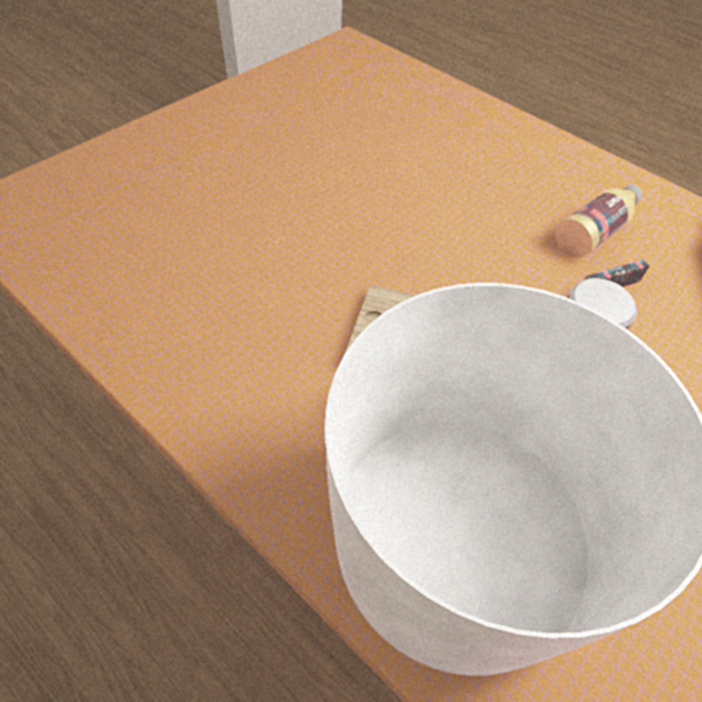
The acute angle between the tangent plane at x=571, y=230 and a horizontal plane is 90°.
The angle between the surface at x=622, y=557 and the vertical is 3°.
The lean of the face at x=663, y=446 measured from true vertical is 1°.
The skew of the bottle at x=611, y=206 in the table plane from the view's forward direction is 46°.
